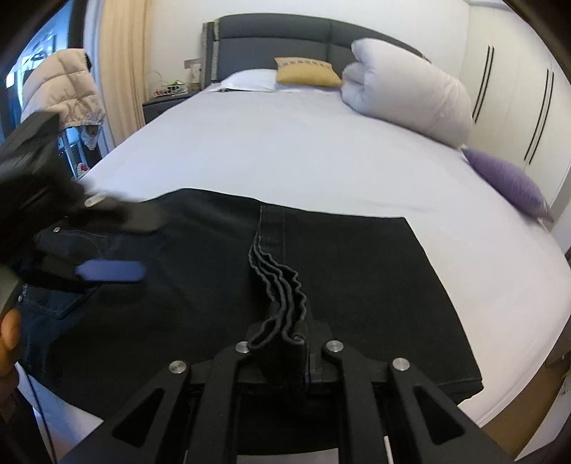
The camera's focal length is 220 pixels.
[request] For the log: distance between the rolled white duvet at (411, 93) and the point at (277, 212)?
[reply] 0.848 m
[request] Camera distance of the rolled white duvet at (411, 93)?
[reply] 0.609 m
[request] Which one is more in the foreground, the yellow cushion at (306, 73) or the point at (175, 416)?
[reply] the point at (175, 416)
[request] Please report the distance between the lens and the white bed at (285, 154).
[reply] 0.431 m
[request] Say how far the yellow cushion at (306, 73) is from the point at (183, 265).
[reply] 1.346 m
[request] What's the distance between the white bed at (285, 154) and the point at (181, 165)?
[reply] 0.216 m
[request] Work out how far the point at (398, 185) is from the camera's viewpoint.
[reply] 0.388 m
[request] Depth estimate for the point at (277, 212), please.
[reply] 0.258 m
